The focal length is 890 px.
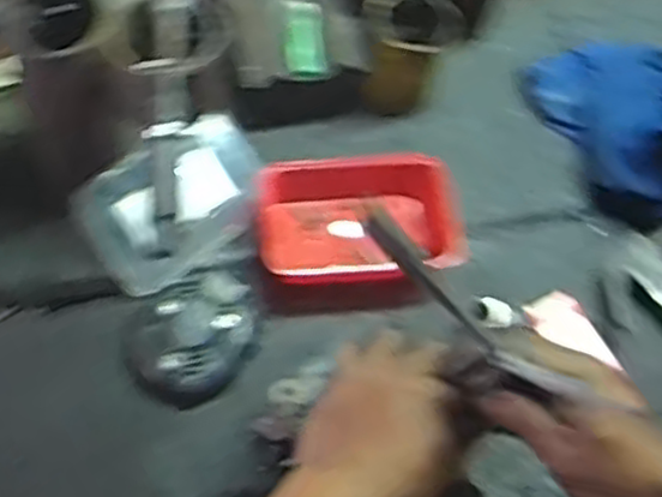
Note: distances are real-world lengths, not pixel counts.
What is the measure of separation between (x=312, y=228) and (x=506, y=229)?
196mm

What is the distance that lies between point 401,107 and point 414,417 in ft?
1.336

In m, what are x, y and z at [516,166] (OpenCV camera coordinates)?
(0.186, -0.087, 0.946)

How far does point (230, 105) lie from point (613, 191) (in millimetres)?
385

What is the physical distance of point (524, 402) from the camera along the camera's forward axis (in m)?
0.563

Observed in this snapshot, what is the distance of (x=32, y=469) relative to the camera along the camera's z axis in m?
0.765

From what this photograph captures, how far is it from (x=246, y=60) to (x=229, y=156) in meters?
0.104

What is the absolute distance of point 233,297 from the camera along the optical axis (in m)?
0.815

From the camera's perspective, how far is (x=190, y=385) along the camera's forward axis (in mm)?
781

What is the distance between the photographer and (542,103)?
3.220ft

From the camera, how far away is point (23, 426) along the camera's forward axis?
2.571ft

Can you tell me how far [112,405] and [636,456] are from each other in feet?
1.473

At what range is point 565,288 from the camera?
890 mm

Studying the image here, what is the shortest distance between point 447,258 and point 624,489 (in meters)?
0.315

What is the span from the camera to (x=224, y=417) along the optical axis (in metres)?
0.794

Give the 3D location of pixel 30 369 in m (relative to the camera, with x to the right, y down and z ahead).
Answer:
(-0.281, 0.112, 0.804)

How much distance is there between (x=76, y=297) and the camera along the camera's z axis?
82.7cm

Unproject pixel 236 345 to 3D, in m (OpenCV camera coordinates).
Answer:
(-0.088, 0.086, 0.801)
